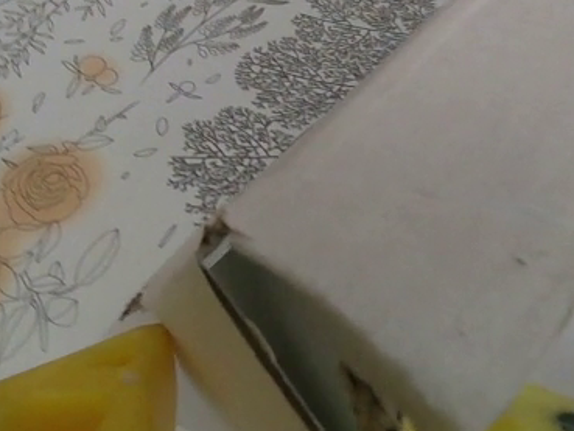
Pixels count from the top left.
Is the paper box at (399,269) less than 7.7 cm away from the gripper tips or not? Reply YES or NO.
YES.
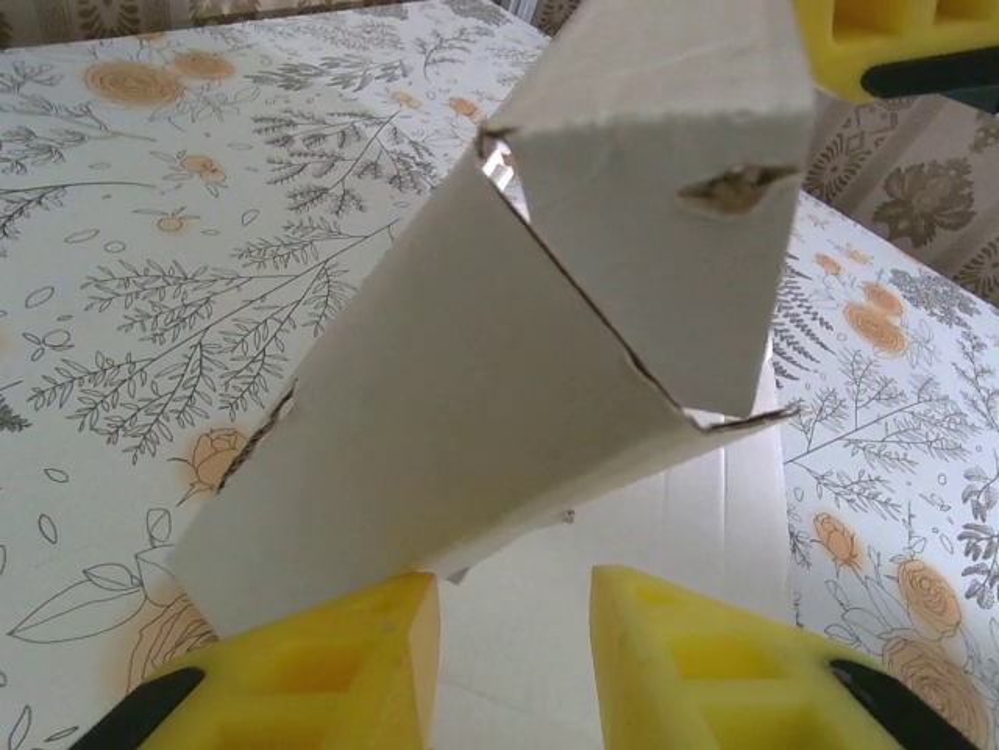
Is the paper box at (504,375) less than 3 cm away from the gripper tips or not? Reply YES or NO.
NO.
